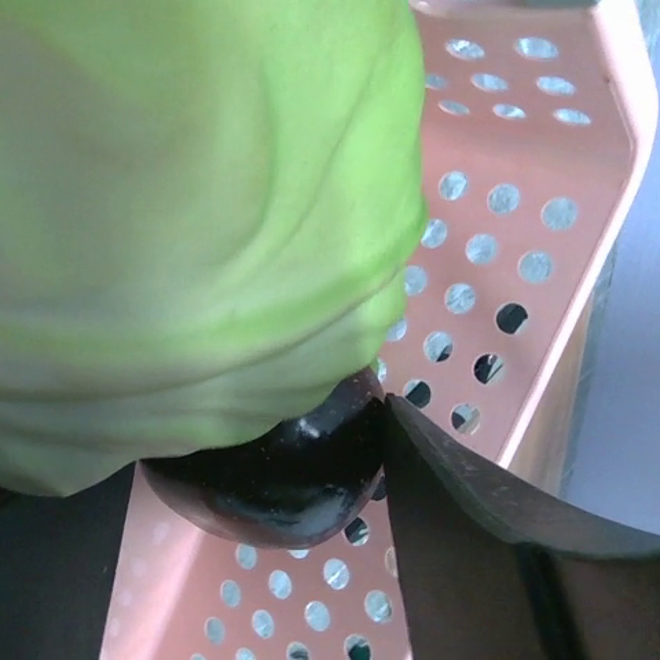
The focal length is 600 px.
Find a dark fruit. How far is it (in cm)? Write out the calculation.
Pixel: (272, 494)
Edges: (189, 519), (382, 440)
Size in the image = √((382 - 189)² + (519 - 440)²) = 209 px
Physical size ≈ 4.7 cm
Depth = focal length × physical size / size in the image = 600 × 4.7 / 209 = 13.5 cm
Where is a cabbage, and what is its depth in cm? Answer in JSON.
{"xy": [66, 205], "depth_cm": 5.0}
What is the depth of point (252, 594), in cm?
19.3
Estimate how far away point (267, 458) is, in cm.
12.1
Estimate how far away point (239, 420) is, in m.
0.076
